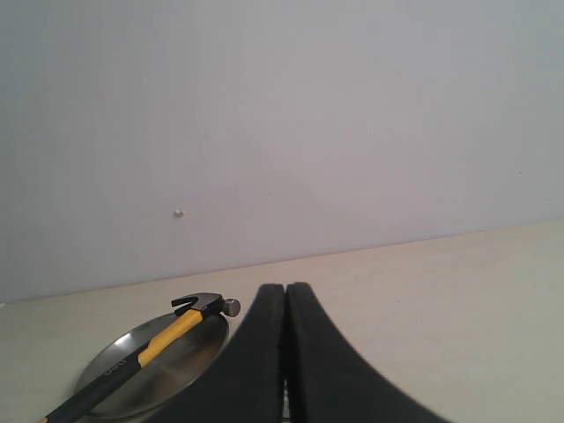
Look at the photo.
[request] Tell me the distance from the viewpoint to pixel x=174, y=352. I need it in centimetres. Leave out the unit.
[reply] 59.4
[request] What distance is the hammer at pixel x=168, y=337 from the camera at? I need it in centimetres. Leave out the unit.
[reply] 52.0
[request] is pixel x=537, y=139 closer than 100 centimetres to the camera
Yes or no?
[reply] Yes.
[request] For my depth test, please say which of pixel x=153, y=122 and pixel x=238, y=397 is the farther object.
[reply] pixel x=153, y=122
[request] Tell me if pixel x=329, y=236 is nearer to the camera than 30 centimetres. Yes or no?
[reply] No.
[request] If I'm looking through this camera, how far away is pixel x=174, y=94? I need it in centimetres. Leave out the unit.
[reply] 68.3
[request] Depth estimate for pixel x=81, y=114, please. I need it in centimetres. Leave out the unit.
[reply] 73.3
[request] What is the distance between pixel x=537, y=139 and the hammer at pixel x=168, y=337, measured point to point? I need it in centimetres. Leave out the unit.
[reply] 54.8
